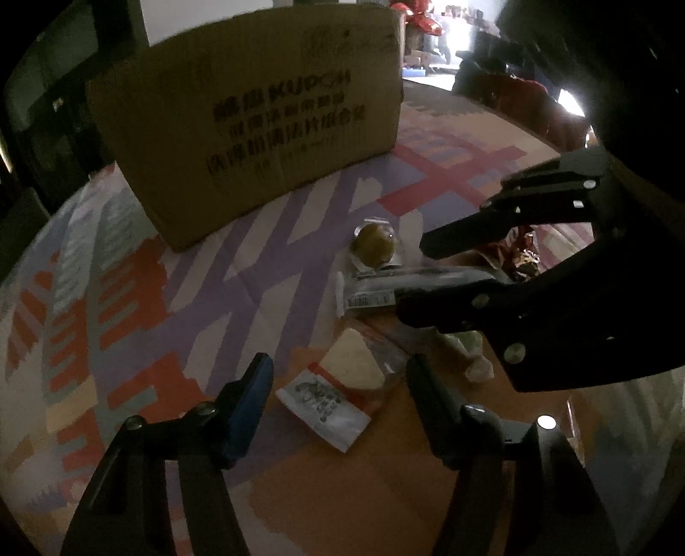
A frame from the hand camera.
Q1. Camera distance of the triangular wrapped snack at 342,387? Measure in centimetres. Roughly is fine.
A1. About 12 centimetres.

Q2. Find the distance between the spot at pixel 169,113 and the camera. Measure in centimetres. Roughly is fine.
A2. About 10 centimetres.

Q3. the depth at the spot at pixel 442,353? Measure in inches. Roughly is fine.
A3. 5 inches or so.

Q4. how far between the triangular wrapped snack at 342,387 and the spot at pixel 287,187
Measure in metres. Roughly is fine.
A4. Around 0.16 metres, point to point.

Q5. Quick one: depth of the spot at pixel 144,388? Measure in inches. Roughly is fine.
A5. 5 inches.

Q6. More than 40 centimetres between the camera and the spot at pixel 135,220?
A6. No.

